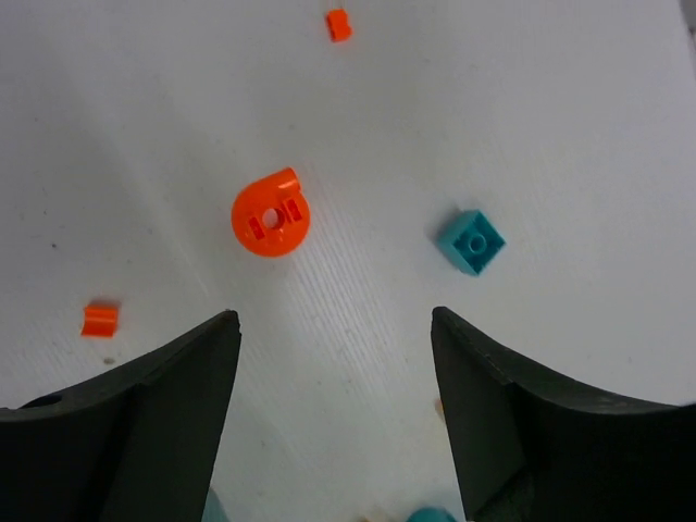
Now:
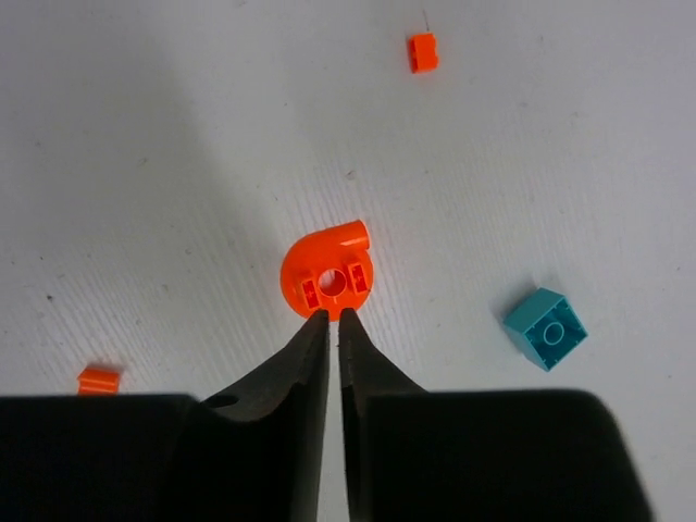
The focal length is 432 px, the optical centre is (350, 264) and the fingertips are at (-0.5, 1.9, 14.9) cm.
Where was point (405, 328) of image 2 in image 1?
[354, 254]
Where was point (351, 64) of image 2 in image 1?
[281, 39]
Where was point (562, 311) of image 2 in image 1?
[482, 225]
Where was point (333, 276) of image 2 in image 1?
[275, 214]
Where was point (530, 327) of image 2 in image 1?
[455, 239]
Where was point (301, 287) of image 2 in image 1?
[248, 224]
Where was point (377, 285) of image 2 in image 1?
[326, 219]
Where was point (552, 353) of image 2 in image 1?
[479, 261]
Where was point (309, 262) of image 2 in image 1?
[252, 204]
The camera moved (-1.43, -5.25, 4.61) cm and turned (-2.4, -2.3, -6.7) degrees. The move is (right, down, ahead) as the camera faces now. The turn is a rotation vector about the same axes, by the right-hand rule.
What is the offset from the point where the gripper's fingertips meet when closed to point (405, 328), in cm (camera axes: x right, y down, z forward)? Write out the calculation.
Match in image 1: (354, 254)
Lens distortion: small
With the camera's turn undone = (354, 254) rotated by (2.4, 2.3, 6.7) degrees = (374, 237)
Disparity in y = 237 - 328 = -91 px
Pixels from centre = 237 - 264 = -27 px
Depth = (focal length × move down - pixels from centre × move ahead) / disparity = (432 × (-5.25) - (-27) × 4.61) / (-91) = (-2268 - (-124.47)) / (-91) = -2143.53 / (-91) = 23.6 cm
Right of the camera = (x - centre x) × depth / focal length = (405 - 350) × 23.6 / 432 = 3.0 cm
Down from the camera = (y - centre y) × depth / focal length = (328 - 264) × 23.6 / 432 = 3.5 cm
From the fingertips = (right, down, depth) - fingertips = (3.0, 3.5, 23.6) - (-0.5, 1.9, 14.9) = (3.5, 1.6, 8.7) cm
If I closed now, would that point be between the fingertips? no
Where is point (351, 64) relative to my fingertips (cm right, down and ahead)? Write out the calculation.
Match in image 1: (281, 39)
Lens distortion: small
With the camera's turn undone = (281, 39) rotated by (2.4, 2.3, 6.7) degrees = (325, 11)
Disparity in y = 11 - 64 = -53 px
Pixels from centre = 11 - 264 = -253 px
Depth = (focal length × move down - pixels from centre × move ahead) / disparity = (432 × (-5.25) - (-253) × 4.61) / (-53) = (-2268 - (-1166.33)) / (-53) = -1101.67 / (-53) = 20.8 cm
Right of the camera = (x - centre x) × depth / focal length = (351 - 350) × 20.8 / 432 = 0.0 cm
Down from the camera = (y - centre y) × depth / focal length = (64 - 264) × 20.8 / 432 = -9.6 cm
From the fingertips = (right, down, depth) - fingertips = (0.0, -9.6, 20.8) - (-0.5, 1.9, 14.9) = (0.5, -11.5, 5.9) cm
If I closed now, would that point be between the fingertips? no
